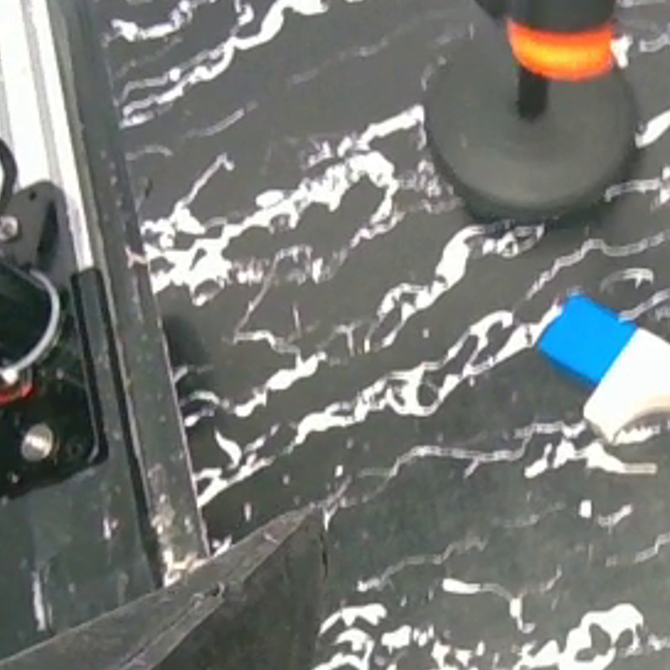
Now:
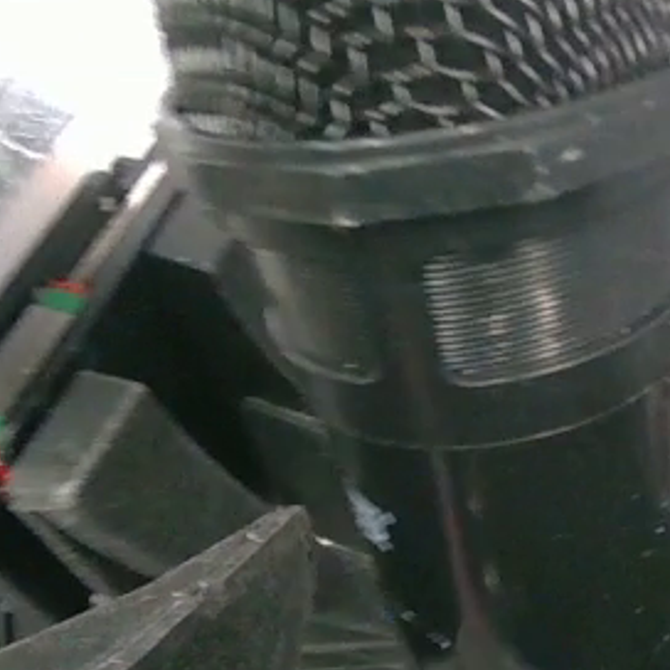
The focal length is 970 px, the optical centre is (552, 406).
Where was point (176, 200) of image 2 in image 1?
out of view
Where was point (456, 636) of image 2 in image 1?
moved
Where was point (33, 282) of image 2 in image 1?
out of view
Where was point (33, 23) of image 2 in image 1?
out of view
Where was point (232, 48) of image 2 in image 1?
out of view
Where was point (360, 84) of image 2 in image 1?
out of view
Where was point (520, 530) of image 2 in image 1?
out of view
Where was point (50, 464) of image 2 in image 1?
out of view
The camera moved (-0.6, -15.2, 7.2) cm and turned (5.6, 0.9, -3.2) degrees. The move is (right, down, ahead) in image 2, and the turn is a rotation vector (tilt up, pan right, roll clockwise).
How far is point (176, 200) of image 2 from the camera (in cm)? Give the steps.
In image 1: out of view, so can't triangulate
Depth ≈ 15.8 cm
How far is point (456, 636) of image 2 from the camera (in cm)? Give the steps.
In image 1: it moved, so can't triangulate
Depth ≈ 10.3 cm
